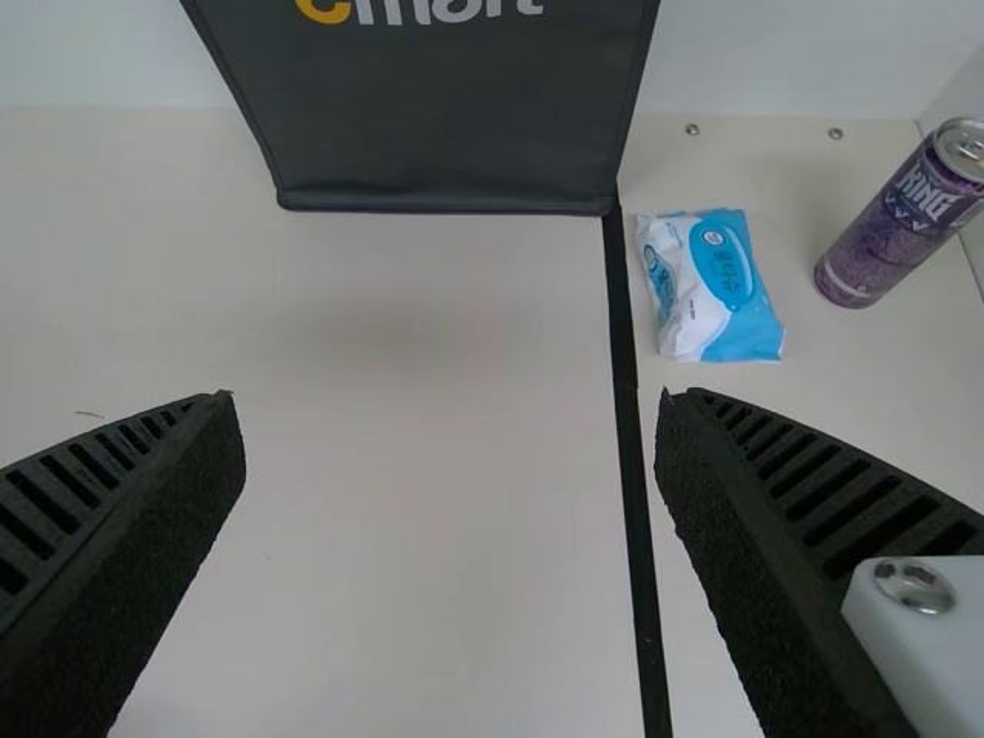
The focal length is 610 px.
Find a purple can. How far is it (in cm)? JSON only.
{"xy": [907, 214], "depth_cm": 40.5}
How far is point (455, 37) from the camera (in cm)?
39.3
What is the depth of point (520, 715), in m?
0.374
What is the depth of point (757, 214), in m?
0.545
